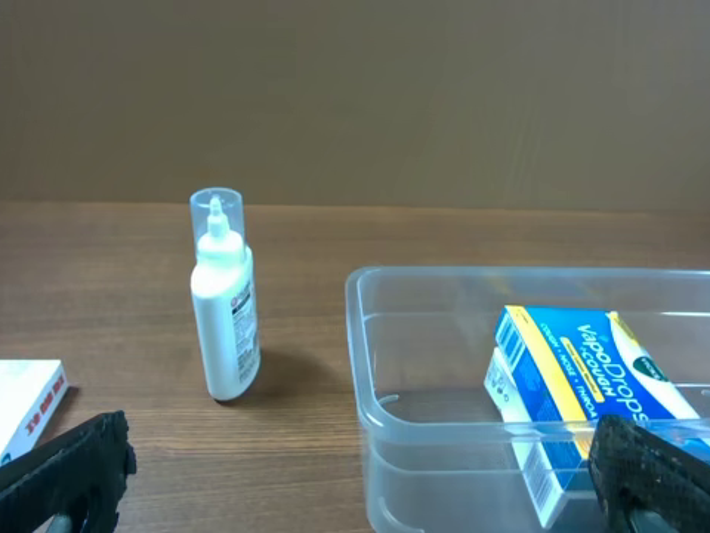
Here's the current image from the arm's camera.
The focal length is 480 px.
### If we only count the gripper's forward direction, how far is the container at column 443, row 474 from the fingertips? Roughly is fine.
8 cm.

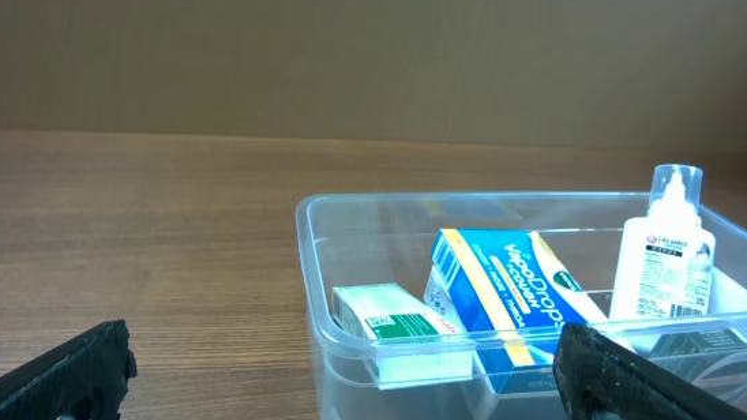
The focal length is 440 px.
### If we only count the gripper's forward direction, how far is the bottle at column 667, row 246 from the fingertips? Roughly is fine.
19 cm.

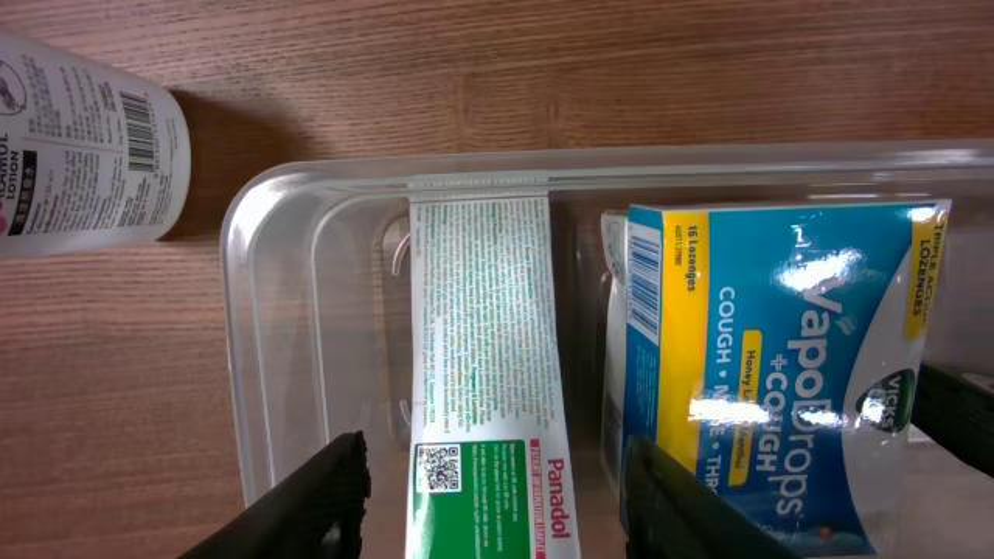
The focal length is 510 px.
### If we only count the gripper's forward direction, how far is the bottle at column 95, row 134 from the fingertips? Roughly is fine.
9 cm.

